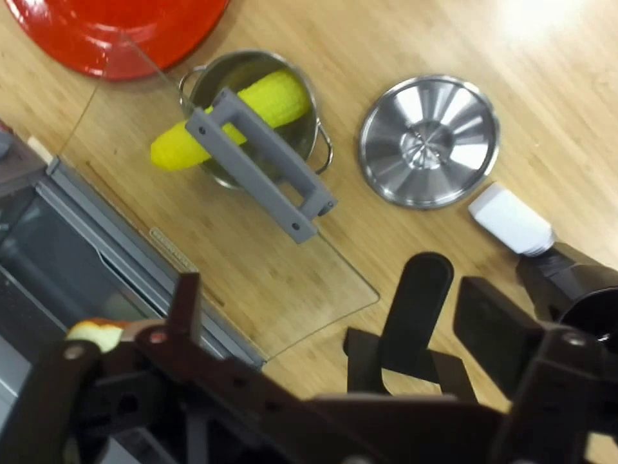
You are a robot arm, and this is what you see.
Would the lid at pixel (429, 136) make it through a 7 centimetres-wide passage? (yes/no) No.
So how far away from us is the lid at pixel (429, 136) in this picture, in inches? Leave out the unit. 16.7
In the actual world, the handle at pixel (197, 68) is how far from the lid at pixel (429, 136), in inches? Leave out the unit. 8.9
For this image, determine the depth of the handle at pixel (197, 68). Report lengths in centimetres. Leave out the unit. 45.9
